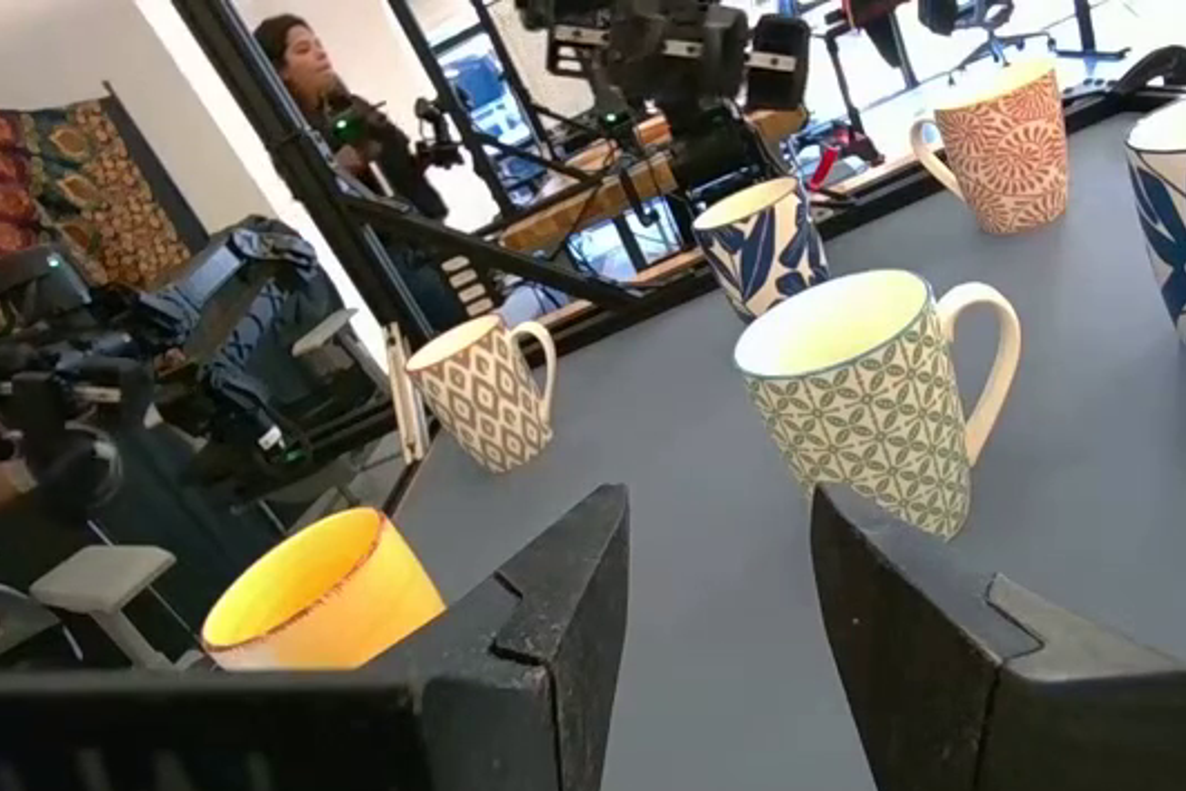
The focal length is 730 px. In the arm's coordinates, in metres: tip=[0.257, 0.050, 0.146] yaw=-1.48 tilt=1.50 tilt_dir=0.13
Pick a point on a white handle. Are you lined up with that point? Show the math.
White handle: pixel (968, 293)
Where the gripper would land if it went straight down: below the image
Error right in the image ≈ 0.092 m
Error up in the image ≈ 0.193 m
Image right, in the arm's axes = (cos(yaw), sin(yaw)) = (cos(-1.48), sin(-1.48)) = (0.091, -0.996)
Image up, in the arm's axes = (-sin(yaw), cos(yaw)) = (0.996, 0.091)
Move = error right · image right + error up · image up = 0.092 · (0.091, -0.996) + 0.193 · (0.996, 0.091) = (0.201, -0.074) m
Goal = tip + move = (0.257, 0.050) + (0.201, -0.074) = (0.458, -0.024) m
Distance to move = √(0.201² + (-0.074)²) = 0.214 m
Lined up (within 0.02 m)? 0.214 ≥ 0.02, so no
